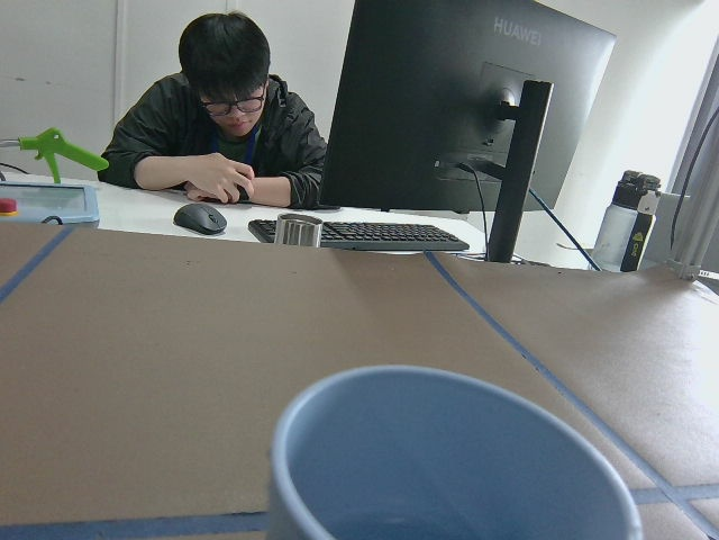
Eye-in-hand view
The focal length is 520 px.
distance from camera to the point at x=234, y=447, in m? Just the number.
0.266
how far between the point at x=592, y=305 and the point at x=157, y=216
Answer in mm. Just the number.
774
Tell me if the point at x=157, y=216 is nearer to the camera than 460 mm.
Nope
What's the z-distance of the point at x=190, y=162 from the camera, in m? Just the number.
1.149
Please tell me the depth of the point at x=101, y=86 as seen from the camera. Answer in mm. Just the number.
2188
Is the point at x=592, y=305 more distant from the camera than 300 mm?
Yep
